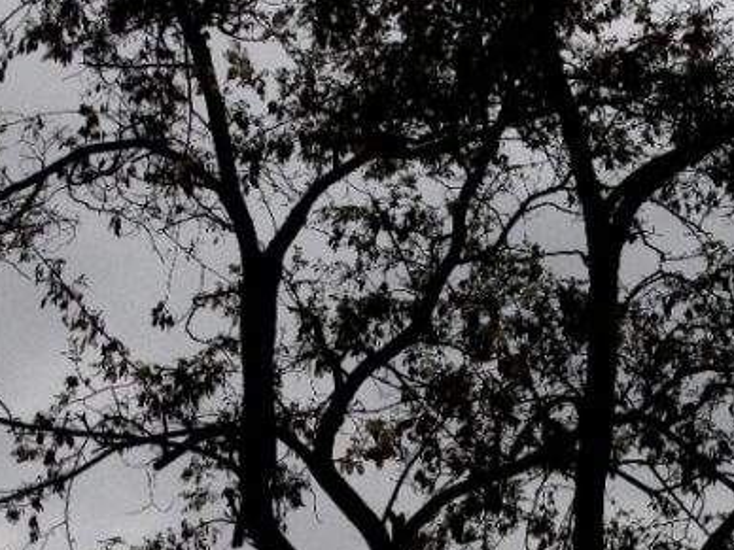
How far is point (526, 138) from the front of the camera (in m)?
13.9

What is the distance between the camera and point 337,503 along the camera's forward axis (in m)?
13.5

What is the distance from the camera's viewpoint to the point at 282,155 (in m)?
13.8

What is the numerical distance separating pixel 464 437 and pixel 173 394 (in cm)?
173

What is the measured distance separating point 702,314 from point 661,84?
1.41 m

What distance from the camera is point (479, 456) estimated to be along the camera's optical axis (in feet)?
45.9

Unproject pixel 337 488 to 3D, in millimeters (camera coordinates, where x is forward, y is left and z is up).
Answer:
(13496, 163, -1199)

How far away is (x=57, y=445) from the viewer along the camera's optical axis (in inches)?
542

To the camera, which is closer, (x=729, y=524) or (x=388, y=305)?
(x=729, y=524)

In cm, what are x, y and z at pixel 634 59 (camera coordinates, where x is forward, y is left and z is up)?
(1380, -155, 125)

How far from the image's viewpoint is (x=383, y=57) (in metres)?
13.8

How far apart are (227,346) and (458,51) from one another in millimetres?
2319

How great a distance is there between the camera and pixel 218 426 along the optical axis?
44.3 ft

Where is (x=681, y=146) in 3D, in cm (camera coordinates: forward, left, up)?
(1318, -174, 71)

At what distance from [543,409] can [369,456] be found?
1119mm

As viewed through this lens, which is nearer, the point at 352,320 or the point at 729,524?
the point at 729,524

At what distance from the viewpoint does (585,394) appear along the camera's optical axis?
12786mm

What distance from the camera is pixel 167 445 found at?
13.4 m

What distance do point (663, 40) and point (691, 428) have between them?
7.48 feet

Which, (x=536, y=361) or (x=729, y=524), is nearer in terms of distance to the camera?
(x=729, y=524)

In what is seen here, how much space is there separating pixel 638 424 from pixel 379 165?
212 centimetres
